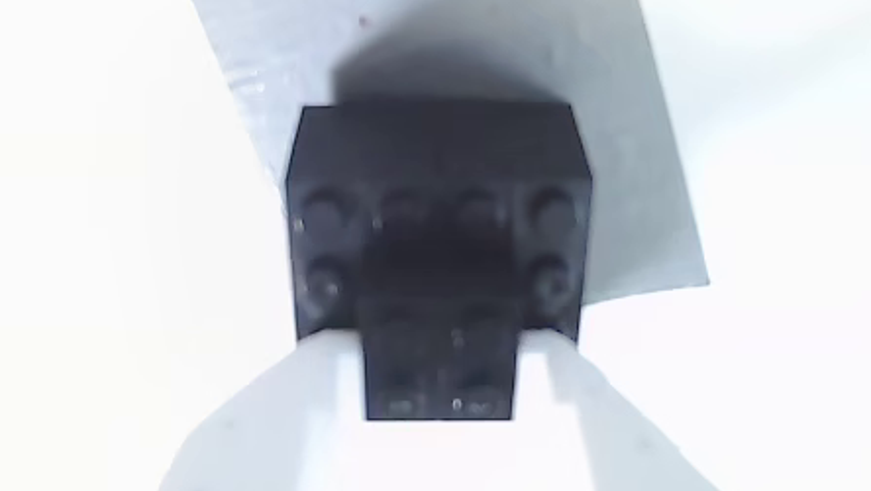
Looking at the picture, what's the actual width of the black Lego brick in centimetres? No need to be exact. 3 cm, roughly.
